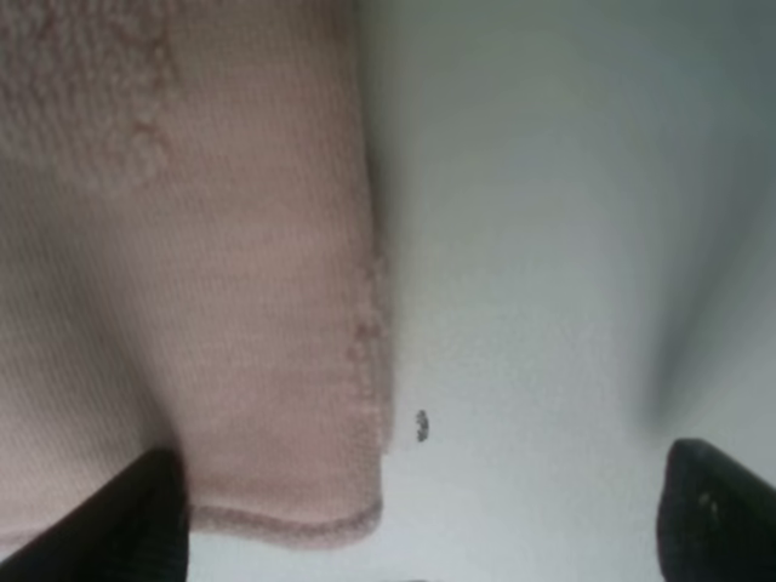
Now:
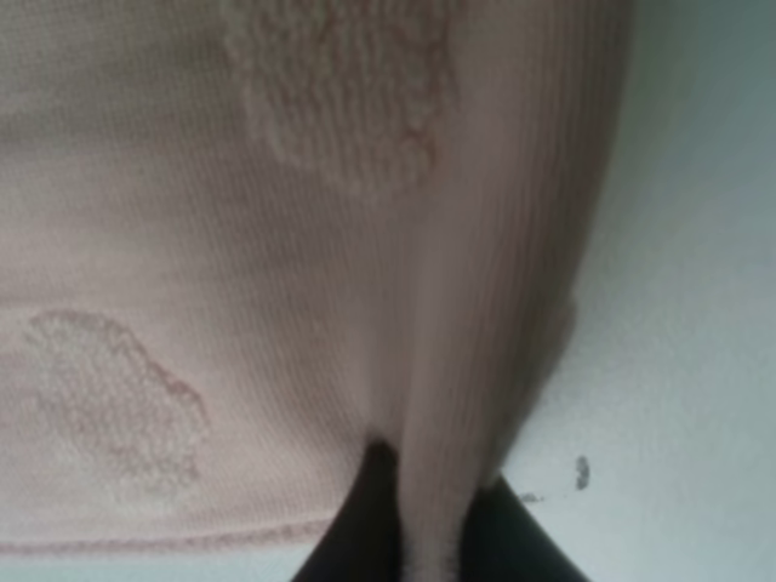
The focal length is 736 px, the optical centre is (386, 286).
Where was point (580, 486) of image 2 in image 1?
[421, 438]
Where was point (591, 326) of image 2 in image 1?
[420, 287]
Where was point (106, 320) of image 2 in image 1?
out of view
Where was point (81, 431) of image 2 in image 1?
out of view
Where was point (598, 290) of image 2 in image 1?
[424, 253]
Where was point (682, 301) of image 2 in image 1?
[497, 262]
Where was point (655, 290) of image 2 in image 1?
[473, 252]
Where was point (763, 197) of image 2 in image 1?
[560, 167]
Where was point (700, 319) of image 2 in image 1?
[514, 279]
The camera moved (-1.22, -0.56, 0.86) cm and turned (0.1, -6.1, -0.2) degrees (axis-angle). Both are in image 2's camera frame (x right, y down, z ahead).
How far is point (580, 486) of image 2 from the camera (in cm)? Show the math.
Match in image 1: (421, 438)
Lens distortion: small
Corrected for the turn = (421, 438) rotated by (-0.1, 6.1, 0.2) degrees = (500, 441)
Parallax in x = 500 - 580 = -80 px
Pixels from centre = 500 - 386 = 114 px
Depth = (focal length × move right - pixels from centre × move ahead) / parallax = (736 × (-1.22) - 114 × 0.86) / (-80) = (-897.92 - 98.04) / (-80) = -995.96 / (-80) = 12.4 cm
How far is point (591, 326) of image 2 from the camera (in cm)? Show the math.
Match in image 1: (420, 287)
Lens distortion: small
Corrected for the turn = (420, 287) rotated by (-0.1, 6.1, 0.2) degrees = (499, 289)
Parallax in x = 499 - 591 = -92 px
Pixels from centre = 499 - 386 = 113 px
Depth = (focal length × move right - pixels from centre × move ahead) / parallax = (736 × (-1.22) - 113 × 0.86) / (-92) = (-897.92 - 97.18) / (-92) = -995.1 / (-92) = 10.8 cm
